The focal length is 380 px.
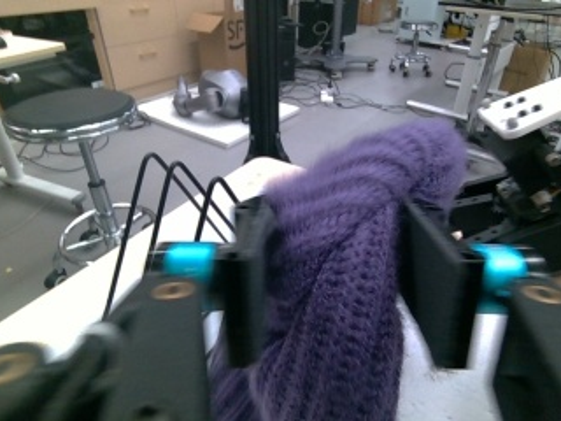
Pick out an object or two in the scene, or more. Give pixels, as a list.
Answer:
- knit [339,290]

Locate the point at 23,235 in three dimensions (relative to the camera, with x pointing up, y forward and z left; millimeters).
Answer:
(-100, 1524, 1000)

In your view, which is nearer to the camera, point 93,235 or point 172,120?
point 93,235

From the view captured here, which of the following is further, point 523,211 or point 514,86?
point 514,86

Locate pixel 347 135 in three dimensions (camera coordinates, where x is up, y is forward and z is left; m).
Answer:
(0.455, 2.313, -0.415)

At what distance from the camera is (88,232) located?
1426 mm

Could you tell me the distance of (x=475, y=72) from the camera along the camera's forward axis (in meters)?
2.220

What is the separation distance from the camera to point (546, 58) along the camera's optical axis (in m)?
2.507

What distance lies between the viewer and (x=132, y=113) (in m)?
1.059

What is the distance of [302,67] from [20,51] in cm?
267.2

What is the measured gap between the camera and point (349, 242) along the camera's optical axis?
10.1cm

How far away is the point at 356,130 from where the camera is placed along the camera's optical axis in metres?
2.377

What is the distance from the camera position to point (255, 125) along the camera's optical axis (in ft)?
4.523

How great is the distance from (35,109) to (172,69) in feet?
6.934

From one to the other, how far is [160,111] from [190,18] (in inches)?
33.42

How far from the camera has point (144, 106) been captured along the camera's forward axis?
2.625 m

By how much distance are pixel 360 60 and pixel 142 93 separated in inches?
74.24

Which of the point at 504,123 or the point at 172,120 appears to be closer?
the point at 504,123
